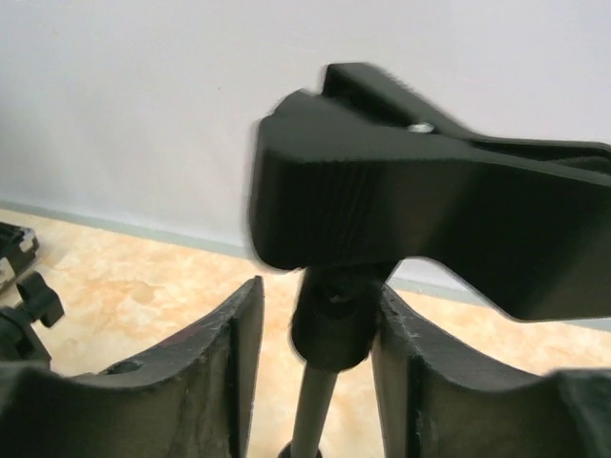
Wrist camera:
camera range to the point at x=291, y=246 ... 3.0 in
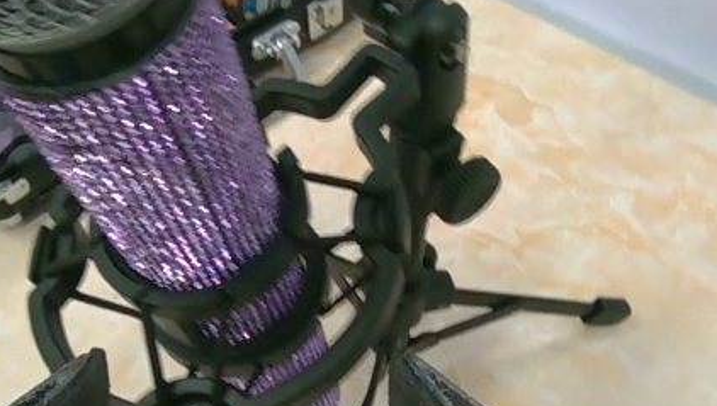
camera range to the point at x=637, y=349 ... 14.2 in
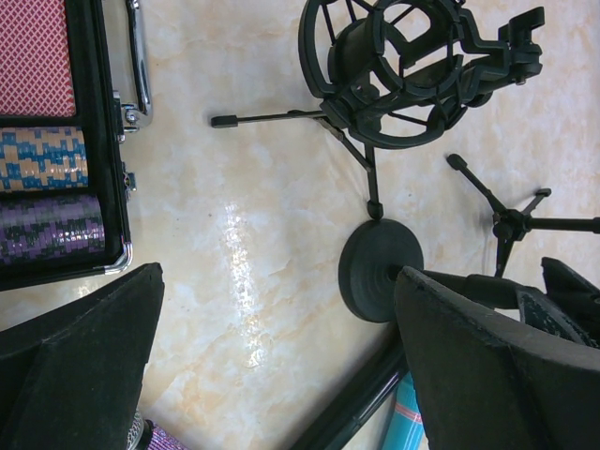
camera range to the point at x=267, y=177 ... 14.4 in
